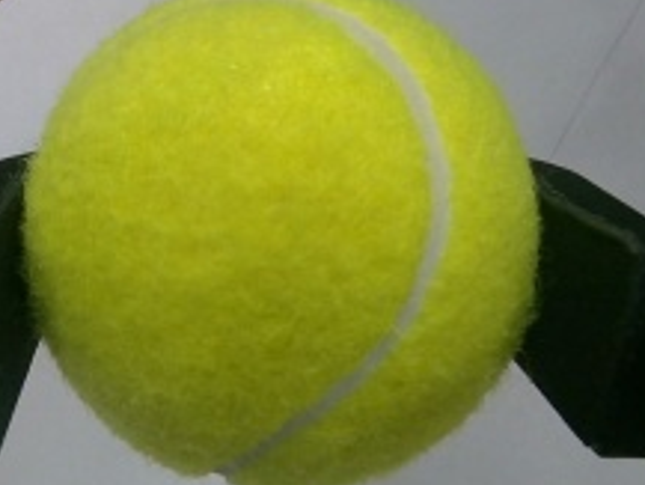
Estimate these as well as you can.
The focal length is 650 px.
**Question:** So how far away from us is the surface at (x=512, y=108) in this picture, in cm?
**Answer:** Depth: 34.9 cm.

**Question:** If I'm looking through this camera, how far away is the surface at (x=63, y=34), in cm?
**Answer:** 34.5 cm.

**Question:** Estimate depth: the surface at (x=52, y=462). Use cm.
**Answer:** The depth is 22.9 cm.

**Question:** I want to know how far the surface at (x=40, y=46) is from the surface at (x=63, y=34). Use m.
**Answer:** roughly 0.015 m

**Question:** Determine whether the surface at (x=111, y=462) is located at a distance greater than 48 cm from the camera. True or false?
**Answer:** False

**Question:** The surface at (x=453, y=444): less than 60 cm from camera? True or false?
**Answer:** True

